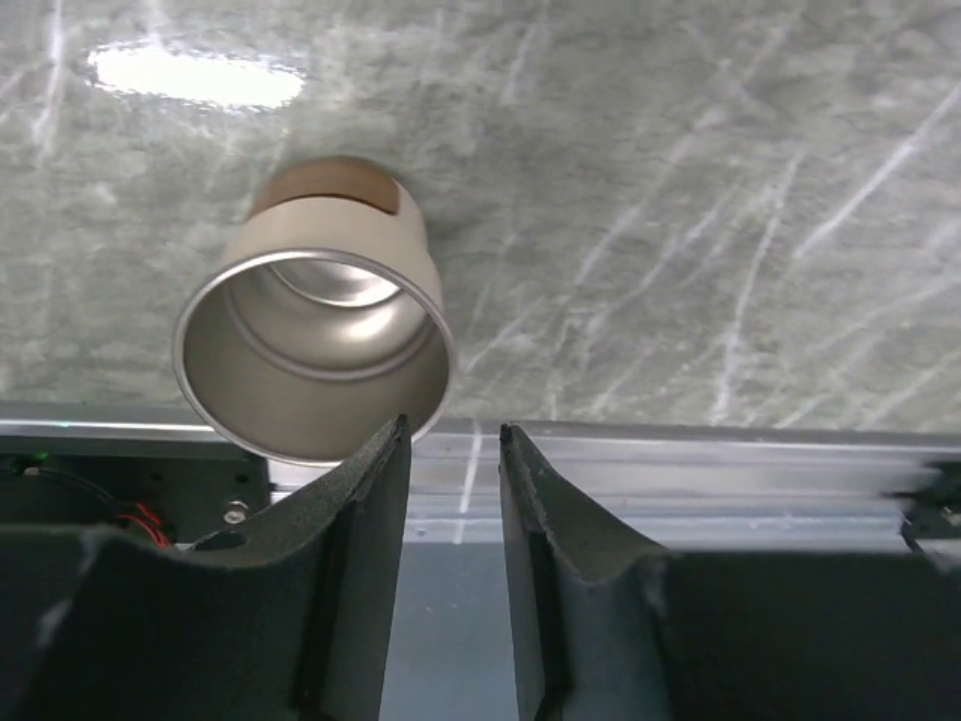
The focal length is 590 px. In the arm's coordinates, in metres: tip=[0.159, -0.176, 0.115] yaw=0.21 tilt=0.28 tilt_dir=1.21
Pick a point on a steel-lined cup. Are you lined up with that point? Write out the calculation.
Steel-lined cup: at (316, 338)
Going straight down, the gripper lands at: (443, 361)
Offset right in the picture ≈ -0.045 m
Offset up in the picture ≈ -0.025 m, after correcting for the viewing angle (in raw pixels, the point is above the landing spot)
Picture right, in the arm's axes = (cos(yaw), sin(yaw)) = (cos(0.21), sin(0.21)) = (0.978, 0.208)
Picture up, in the arm's axes = (-sin(yaw), cos(yaw)) = (-0.208, 0.978)
Move = offset right × picture right + offset up × picture up = -0.045 × (0.978, 0.208) + (-0.025) × (-0.208, 0.978) = (-0.039, -0.034) m
Goal = tip + move = (0.159, -0.176) + (-0.039, -0.034) = (0.120, -0.210) m
Length of the move = √((-0.039)² + (-0.034)²) = 0.052 m
Lined up (within 0.02 m)? 0.052 ≥ 0.02, so no
